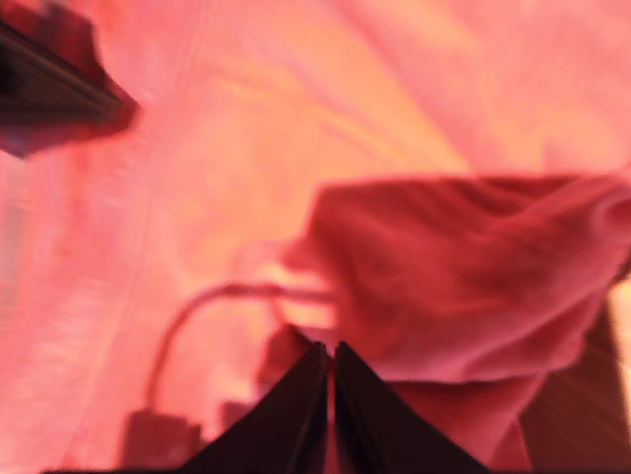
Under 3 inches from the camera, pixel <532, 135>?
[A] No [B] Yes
A
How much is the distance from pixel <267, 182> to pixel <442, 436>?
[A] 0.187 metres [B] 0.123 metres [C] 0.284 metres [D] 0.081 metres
B
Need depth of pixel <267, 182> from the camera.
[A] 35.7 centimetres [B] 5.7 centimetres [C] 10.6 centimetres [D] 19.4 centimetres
D
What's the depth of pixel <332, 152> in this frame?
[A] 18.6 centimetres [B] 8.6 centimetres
A
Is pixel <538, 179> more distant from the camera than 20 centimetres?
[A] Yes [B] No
B
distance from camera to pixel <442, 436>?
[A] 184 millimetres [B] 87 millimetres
B
